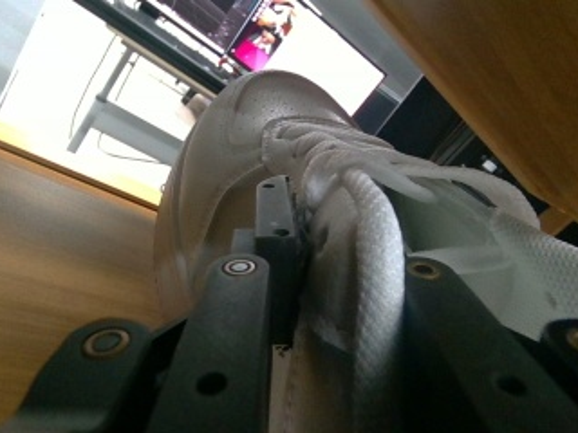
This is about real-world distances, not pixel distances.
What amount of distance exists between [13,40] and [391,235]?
64.21 inches

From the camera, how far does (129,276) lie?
18.9 cm

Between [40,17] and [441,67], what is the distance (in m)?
1.511

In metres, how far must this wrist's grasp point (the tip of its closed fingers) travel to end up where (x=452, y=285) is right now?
0.047

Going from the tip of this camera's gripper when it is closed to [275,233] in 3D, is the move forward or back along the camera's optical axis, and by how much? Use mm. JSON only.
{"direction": "back", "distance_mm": 19}

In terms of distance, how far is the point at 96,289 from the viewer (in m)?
0.169

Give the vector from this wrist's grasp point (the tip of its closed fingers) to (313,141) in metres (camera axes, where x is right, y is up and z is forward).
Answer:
(0.006, 0.023, 0.039)

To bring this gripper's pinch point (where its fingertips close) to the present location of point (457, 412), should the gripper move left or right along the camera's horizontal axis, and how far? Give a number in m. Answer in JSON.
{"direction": "right", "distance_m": 0.019}

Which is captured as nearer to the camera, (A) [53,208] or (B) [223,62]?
(A) [53,208]

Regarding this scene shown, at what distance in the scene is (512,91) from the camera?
190 millimetres

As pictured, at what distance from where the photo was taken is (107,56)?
1.600 m

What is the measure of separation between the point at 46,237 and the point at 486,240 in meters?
0.174

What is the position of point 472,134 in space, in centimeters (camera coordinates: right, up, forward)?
(62.8, 28.2, 134.9)

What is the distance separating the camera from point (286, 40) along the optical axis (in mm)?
1538

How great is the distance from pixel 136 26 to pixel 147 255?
868mm

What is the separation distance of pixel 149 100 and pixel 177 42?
1.548 ft

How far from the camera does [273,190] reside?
0.111 metres

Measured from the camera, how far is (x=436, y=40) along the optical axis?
20.2 centimetres

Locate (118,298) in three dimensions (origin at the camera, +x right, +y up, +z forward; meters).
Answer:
(-0.076, -0.037, 0.174)

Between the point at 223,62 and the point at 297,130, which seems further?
the point at 223,62

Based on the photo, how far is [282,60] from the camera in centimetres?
157.1

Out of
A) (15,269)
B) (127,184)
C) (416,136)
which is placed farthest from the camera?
(416,136)

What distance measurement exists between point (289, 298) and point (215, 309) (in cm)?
2.5

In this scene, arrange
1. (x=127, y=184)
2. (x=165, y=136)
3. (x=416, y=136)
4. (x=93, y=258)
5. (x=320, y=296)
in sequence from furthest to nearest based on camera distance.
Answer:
(x=165, y=136) > (x=416, y=136) > (x=127, y=184) > (x=93, y=258) > (x=320, y=296)

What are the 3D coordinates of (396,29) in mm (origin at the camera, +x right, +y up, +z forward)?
(64, 111, 233)

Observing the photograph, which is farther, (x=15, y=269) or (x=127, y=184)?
(x=127, y=184)

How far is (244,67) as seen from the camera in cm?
158.2
